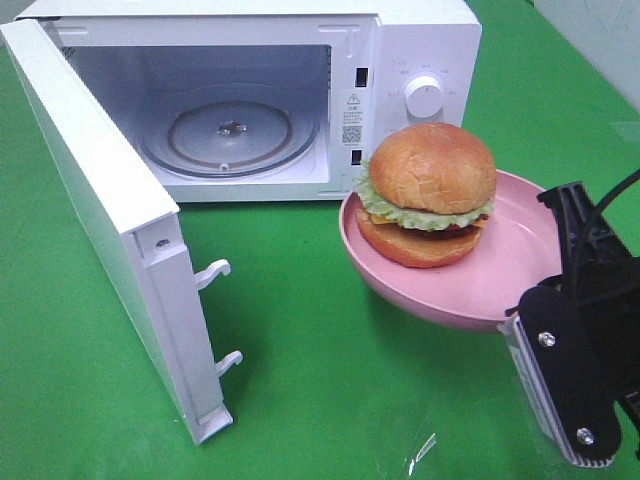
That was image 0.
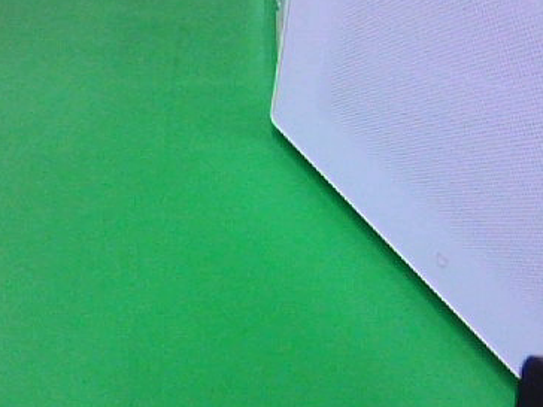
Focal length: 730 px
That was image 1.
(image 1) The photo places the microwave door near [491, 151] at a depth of 0.37 metres.
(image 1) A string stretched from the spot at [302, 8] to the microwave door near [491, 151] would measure 0.16 metres.
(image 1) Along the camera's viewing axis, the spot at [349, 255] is 0.48 metres out.
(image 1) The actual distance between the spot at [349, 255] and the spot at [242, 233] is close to 0.07 metres.
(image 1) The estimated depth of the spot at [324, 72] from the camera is 0.47 metres.
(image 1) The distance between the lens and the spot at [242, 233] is 0.49 metres.
